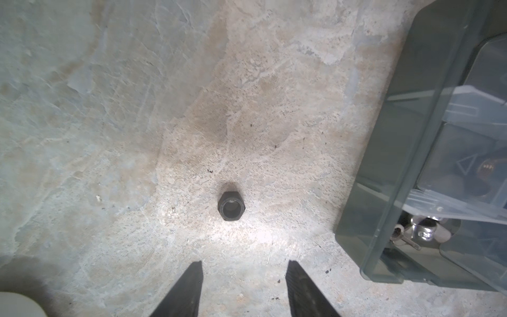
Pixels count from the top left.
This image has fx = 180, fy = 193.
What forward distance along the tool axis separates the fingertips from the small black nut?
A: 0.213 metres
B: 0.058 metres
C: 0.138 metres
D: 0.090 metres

B

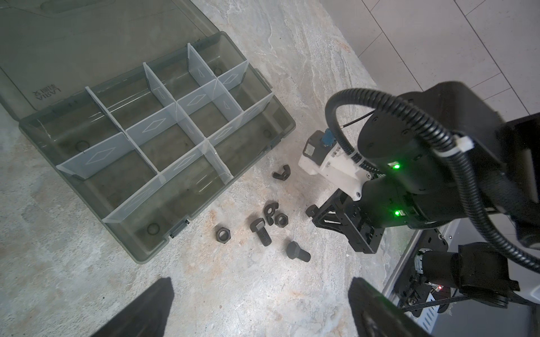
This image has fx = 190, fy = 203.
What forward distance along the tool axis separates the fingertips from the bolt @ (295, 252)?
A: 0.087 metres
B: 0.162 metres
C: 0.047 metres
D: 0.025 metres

B

